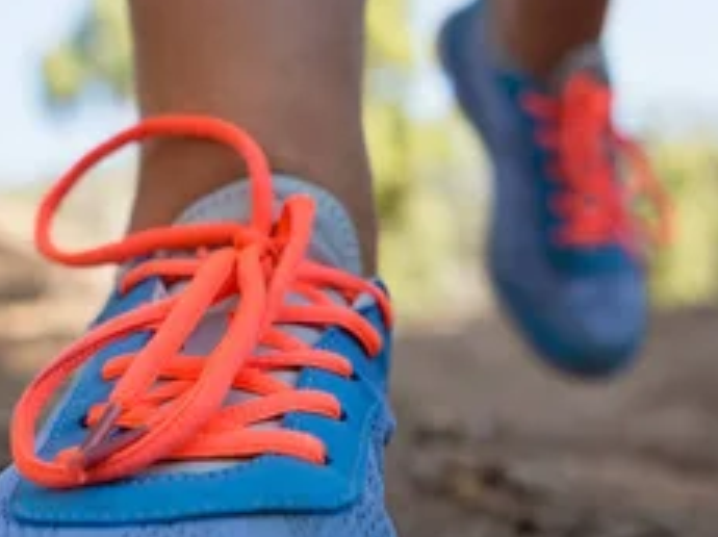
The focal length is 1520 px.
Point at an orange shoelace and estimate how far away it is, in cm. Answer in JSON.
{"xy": [201, 285], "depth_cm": 36.7}
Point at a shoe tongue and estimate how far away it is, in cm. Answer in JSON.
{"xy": [323, 235], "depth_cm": 39.7}
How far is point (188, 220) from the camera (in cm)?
39.7
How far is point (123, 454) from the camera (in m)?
0.328
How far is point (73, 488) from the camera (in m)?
0.329
